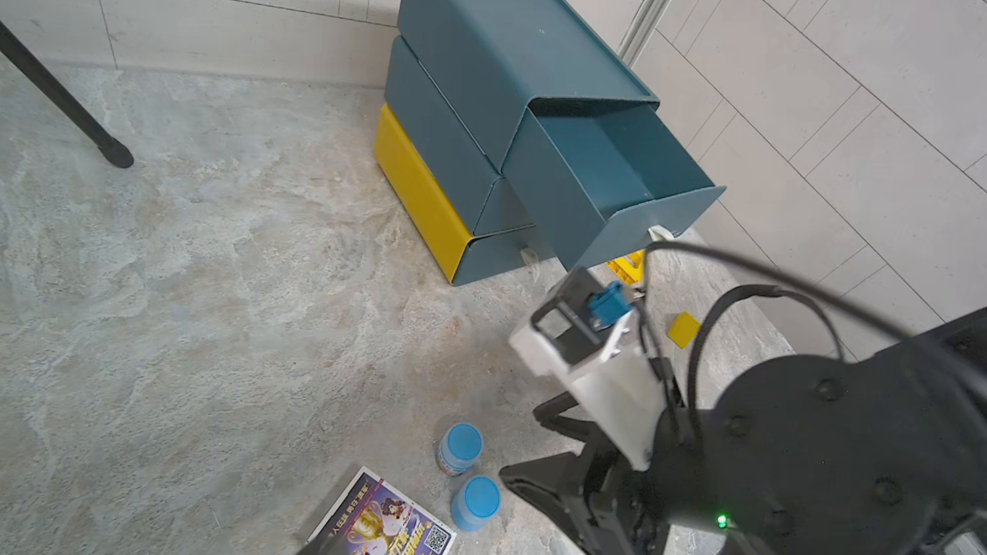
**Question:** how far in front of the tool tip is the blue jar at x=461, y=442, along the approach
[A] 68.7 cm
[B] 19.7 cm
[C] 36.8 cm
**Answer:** [B]

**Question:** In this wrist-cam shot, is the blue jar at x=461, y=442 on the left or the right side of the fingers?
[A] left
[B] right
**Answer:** [A]

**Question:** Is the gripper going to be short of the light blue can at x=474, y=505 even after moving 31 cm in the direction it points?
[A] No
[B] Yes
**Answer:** [A]

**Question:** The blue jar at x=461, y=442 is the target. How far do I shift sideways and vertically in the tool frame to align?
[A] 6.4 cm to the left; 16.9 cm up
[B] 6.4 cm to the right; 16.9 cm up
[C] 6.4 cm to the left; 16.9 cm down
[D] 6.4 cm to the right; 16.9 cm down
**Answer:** [C]

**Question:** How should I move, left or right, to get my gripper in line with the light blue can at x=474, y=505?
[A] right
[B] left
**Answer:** [B]

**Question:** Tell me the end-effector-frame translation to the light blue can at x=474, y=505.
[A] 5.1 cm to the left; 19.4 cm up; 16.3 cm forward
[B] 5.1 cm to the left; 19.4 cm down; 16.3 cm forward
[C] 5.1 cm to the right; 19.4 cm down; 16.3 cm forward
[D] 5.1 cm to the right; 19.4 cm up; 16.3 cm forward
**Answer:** [B]

